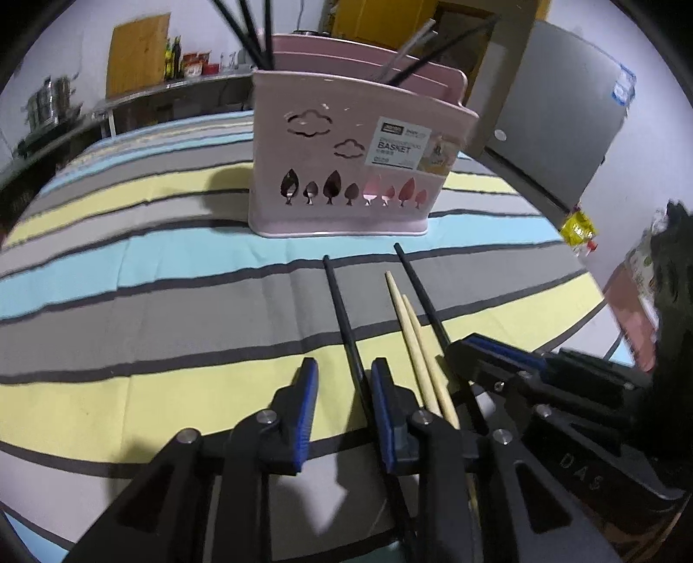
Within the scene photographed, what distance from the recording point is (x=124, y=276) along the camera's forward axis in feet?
0.420

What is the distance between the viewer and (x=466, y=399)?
0.127 meters

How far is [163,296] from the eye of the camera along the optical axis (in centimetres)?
12.8

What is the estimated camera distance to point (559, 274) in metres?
0.222

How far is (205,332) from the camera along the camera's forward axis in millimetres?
122

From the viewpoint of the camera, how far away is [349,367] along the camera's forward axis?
12.8cm

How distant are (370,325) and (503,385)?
7.7 cm

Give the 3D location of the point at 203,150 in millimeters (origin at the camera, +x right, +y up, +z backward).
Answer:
(-159, 169, -241)

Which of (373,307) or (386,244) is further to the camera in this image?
(386,244)

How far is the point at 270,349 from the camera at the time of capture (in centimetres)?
12.5

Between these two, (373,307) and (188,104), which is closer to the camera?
(373,307)

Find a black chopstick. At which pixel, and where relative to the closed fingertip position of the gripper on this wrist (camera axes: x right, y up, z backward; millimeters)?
(341,312), offset (0, 27, -15)

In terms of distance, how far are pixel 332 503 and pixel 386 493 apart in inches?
0.95

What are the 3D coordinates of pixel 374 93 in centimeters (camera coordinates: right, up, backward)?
(1.7, 10.9, -11.1)

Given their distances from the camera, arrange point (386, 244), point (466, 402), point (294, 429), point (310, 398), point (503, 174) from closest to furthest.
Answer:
point (294, 429)
point (310, 398)
point (466, 402)
point (386, 244)
point (503, 174)

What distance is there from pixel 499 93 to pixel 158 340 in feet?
10.409

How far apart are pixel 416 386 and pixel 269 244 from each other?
0.123 metres

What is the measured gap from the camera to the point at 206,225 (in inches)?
6.58
